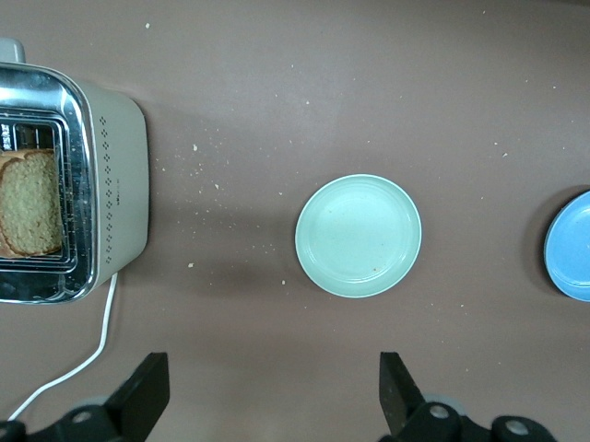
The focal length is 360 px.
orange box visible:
Nope.
camera depth of the blue plate located at (572, 247):
23.4 inches.
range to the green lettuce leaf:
Not found.
mint-green plate pixel:
(359, 236)
